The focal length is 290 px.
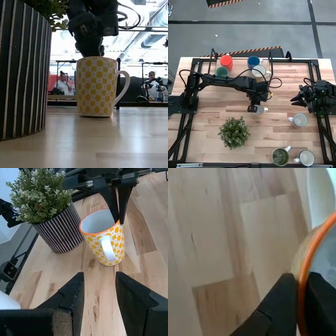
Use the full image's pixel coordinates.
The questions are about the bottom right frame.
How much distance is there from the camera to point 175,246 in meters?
0.201

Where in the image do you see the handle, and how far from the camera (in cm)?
(333,174), 12.0 cm

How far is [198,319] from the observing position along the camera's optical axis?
202mm

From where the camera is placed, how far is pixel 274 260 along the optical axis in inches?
7.98

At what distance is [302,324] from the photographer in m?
0.094

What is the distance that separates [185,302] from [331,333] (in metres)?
0.148

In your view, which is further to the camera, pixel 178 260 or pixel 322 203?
pixel 178 260

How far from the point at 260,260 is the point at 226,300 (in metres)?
0.036

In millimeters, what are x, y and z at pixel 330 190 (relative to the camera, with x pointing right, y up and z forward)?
(38, 30, 134)

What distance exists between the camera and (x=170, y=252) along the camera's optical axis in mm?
201

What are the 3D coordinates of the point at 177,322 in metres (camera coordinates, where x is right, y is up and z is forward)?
(-0.051, -0.048, 0.202)

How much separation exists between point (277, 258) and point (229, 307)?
4.8 cm

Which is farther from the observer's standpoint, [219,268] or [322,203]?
[219,268]

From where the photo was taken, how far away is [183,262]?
20.1cm

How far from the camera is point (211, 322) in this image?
0.203 m

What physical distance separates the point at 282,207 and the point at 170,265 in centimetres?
8.8

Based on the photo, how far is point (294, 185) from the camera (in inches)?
7.95
